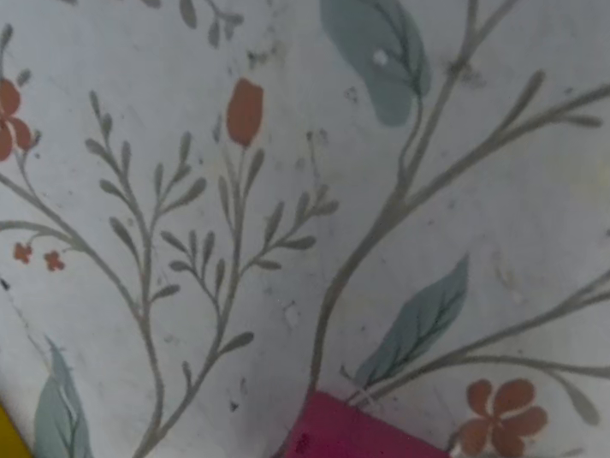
Depth to point (299, 141), please.
A. 11.1 inches
B. 6.7 inches
C. 18.4 inches
D. 4.1 inches

D

For the log: distance between point (248, 59) and point (400, 114)?
A. 2.2 inches
B. 1.1 inches
C. 4.6 inches

B

Taking point (422, 158) as the reference, how far behind it is point (1, 377) in depth?
A. 0.9 inches
B. 7.8 inches
C. 3.8 inches
D. 1.8 inches

A

Could you estimate how far point (192, 133) is from the camera?
A. 2.9 inches
B. 4.2 inches

B

How far off is point (400, 114) from whoever took this picture?
A. 3.9 inches
B. 9.3 inches
C. 2.5 inches
D. 6.0 inches

A

Camera distance of point (248, 59)?
A. 16.9 inches
B. 6.5 inches
C. 10.5 inches
D. 4.1 inches

D

Range to point (478, 50)?
A. 0.4 inches
B. 0.9 inches
C. 1.8 inches
D. 3.8 inches

D

